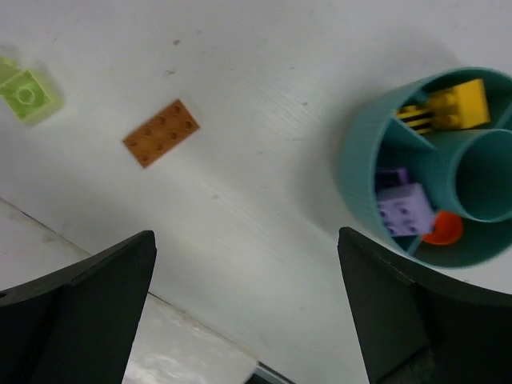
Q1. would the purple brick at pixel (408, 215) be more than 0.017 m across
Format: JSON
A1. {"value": true}

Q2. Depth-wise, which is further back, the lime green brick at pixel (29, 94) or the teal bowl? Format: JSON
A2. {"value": "lime green brick"}

